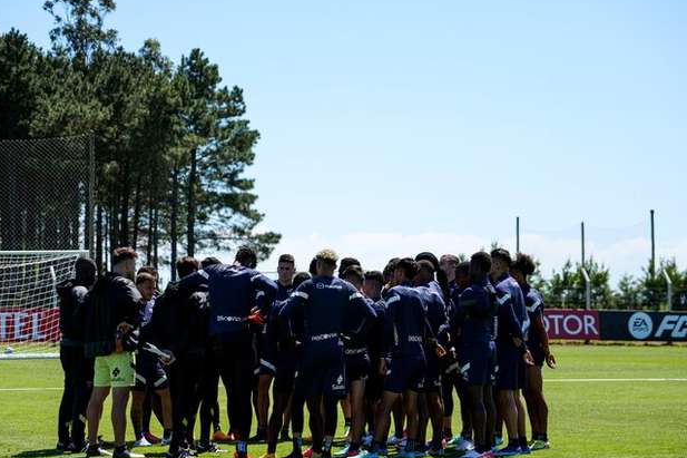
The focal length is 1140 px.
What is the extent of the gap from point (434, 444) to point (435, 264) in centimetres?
230

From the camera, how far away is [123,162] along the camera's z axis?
2637 inches

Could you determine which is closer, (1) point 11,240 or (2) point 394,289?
(2) point 394,289

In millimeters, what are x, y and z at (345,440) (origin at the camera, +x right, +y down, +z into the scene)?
(29, 2821, 15141)

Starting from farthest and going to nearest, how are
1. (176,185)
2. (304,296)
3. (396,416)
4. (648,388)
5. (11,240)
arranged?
(176,185)
(11,240)
(648,388)
(396,416)
(304,296)

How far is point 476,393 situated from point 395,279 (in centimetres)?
196

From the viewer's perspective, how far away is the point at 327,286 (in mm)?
12636

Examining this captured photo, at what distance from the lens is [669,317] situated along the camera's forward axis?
161ft

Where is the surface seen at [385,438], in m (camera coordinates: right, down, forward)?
(0.49, 2.45, 13.29)

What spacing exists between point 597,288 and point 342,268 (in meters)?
43.6

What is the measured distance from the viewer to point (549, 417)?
17858 mm

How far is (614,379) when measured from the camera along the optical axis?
26.7 m

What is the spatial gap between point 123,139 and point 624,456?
5661 cm

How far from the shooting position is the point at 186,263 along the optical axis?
45.1ft

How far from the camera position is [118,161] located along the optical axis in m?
66.7

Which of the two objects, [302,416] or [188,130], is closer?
[302,416]

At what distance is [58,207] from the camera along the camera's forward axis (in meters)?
41.7

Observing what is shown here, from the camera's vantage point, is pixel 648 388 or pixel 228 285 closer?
pixel 228 285

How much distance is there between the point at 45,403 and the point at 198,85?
60.7m

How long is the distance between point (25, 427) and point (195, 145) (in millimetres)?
57902

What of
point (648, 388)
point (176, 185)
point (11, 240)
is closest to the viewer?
point (648, 388)

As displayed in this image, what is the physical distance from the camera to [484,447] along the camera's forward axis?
1320 cm

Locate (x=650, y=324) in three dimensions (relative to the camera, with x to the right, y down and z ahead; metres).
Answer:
(13.24, 4.13, 49.30)
